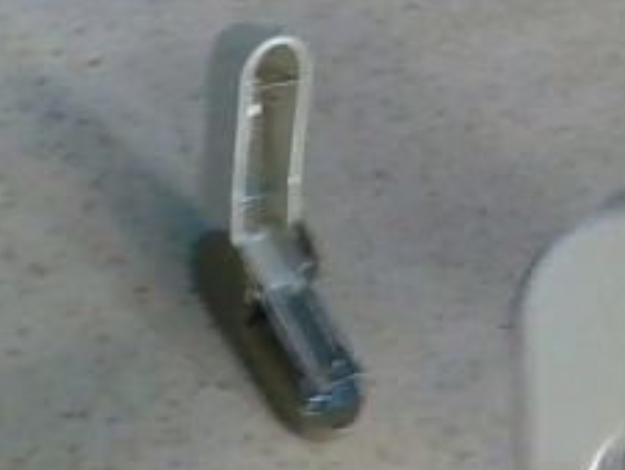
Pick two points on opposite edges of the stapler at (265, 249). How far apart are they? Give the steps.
Physical size ~ 10.7 cm
Edges: (230, 30), (294, 428)
Apparent size = sqrt((294 - 230)**2 + (428 - 30)**2) = 403 px
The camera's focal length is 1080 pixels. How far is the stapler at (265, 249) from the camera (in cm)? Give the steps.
Distance from the camera = focal length * physical size / apparent size = 1080 * 10.7 / 403 = 28.7 cm
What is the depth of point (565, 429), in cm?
12.3
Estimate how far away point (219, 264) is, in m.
0.297
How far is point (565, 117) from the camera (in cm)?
45.7
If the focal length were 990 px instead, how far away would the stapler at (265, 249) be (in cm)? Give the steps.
Distance from the camera = focal length * physical size / apparent size = 990 * 10.7 / 403 = 26.3 cm
